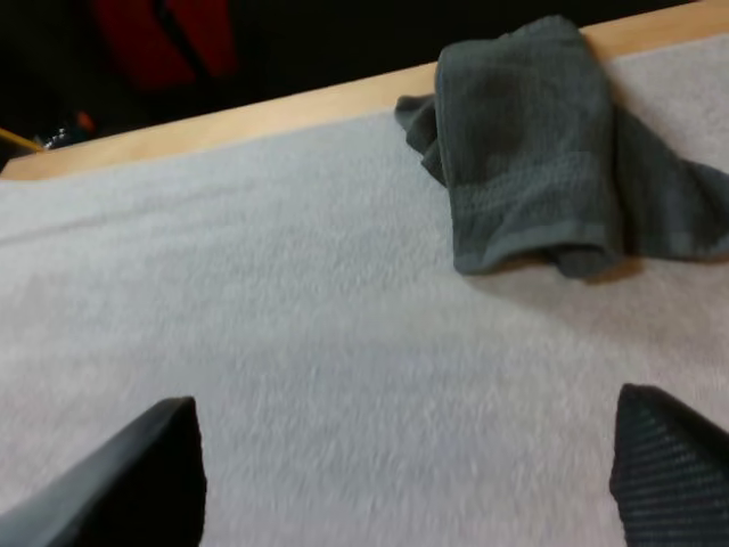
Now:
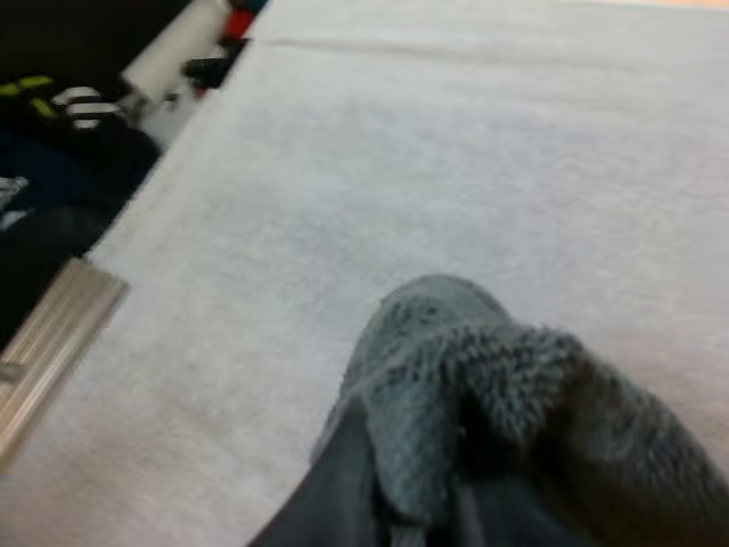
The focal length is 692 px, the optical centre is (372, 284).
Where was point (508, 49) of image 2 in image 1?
[156, 201]
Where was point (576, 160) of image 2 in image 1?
[210, 268]
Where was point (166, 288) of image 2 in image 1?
out of view
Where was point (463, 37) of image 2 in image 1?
[122, 202]
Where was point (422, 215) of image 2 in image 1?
[91, 353]
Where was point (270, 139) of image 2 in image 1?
out of view
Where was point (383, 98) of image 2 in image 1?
[59, 268]
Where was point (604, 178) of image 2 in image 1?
[231, 275]
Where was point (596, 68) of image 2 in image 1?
[220, 197]
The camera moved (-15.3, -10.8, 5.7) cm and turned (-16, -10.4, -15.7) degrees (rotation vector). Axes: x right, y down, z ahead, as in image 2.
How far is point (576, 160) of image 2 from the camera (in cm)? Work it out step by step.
In image 1: (210, 268)
Lens distortion: small
Without the rotation = (210, 268) rotated by (16, 10.4, 15.7) degrees = (370, 45)
Parallax in x = 370 - 576 = -206 px
Pixels from centre = 370 - 372 = -2 px
Depth = (focal length * move right - pixels from centre * move ahead) / parallax = (692 * (-15.3) - (-2) * 5.7) / (-206) = (-10587.6 - (-11.4)) / (-206) = -10576.2 / (-206) = 51.3 cm
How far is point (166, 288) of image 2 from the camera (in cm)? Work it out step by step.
In image 1: out of view, so can't triangulate
Depth by eye ≈ 63.7 cm
